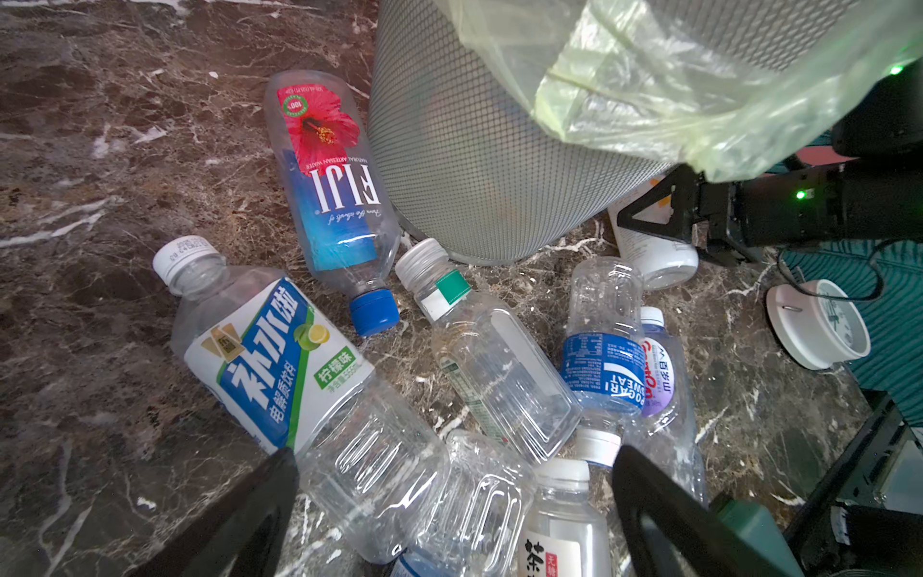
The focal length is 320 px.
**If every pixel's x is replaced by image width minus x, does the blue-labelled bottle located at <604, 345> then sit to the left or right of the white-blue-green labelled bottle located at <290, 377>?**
left

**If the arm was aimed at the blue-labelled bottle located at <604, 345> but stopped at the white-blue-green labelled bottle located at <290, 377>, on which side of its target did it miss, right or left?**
left

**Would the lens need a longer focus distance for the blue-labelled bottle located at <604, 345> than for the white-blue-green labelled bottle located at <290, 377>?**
yes

